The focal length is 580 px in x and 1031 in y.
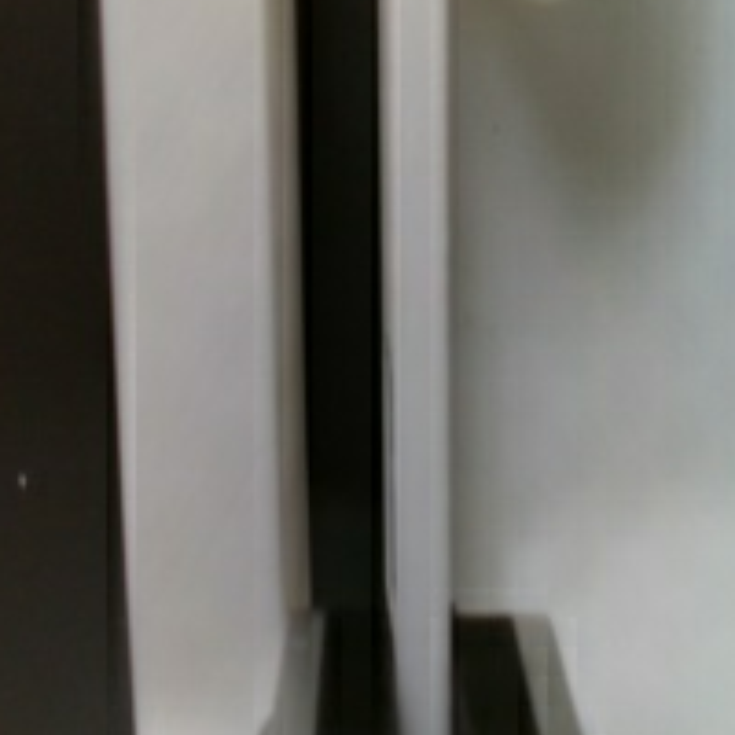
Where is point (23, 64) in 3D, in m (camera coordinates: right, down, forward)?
(-0.061, -0.030, 0.103)

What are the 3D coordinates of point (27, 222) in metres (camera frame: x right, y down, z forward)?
(-0.061, -0.015, 0.105)

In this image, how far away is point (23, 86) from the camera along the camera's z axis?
0.10 metres

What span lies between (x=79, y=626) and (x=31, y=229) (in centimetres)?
4.2

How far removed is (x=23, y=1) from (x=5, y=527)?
54 mm

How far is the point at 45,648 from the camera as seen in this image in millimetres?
112

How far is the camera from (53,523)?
11.0 cm

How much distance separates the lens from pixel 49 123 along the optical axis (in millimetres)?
104

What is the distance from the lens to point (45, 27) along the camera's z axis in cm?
10.2

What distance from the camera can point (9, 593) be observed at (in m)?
0.11

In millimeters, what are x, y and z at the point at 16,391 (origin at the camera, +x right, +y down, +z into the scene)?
(-64, 2, 108)

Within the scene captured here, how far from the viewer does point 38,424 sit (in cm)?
10.8

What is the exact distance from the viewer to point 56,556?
0.362 feet

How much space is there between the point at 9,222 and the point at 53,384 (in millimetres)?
18

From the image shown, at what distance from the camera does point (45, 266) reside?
0.11 metres
